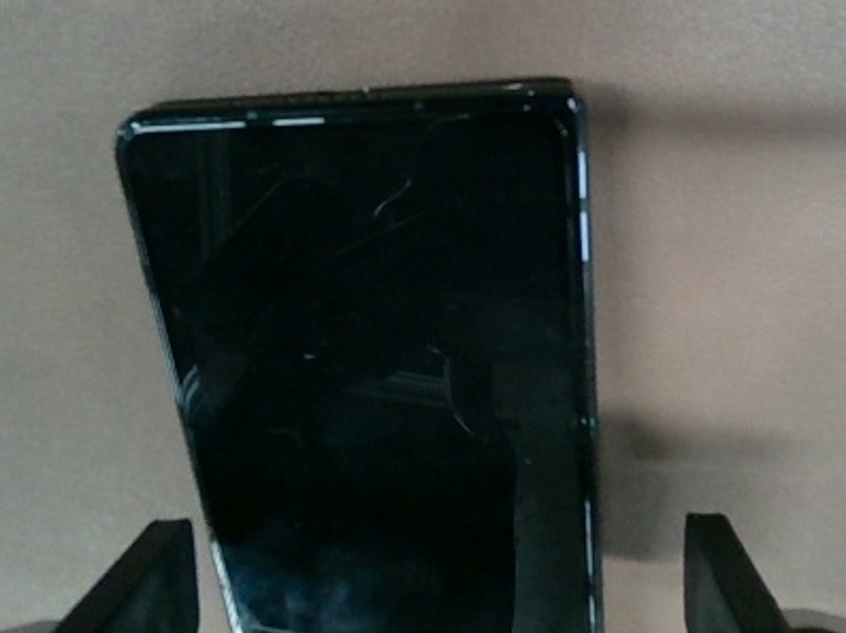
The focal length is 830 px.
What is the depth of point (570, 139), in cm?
11.6
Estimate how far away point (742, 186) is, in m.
0.127
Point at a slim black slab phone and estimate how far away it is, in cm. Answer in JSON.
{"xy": [373, 382], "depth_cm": 13.5}
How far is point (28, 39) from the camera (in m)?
0.125
